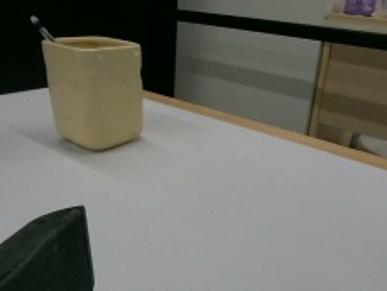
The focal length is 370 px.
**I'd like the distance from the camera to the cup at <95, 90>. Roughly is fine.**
0.37 meters

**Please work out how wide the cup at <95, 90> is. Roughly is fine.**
0.09 meters

